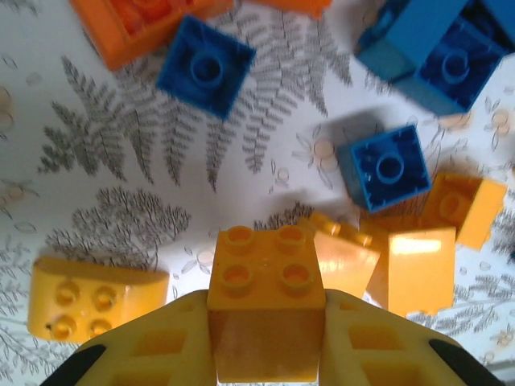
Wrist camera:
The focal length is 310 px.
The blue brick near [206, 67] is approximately thirty-one millimetres in width.
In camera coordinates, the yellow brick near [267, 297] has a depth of eighty millimetres.
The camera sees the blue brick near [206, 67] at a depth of one hundred thirty-one millimetres.
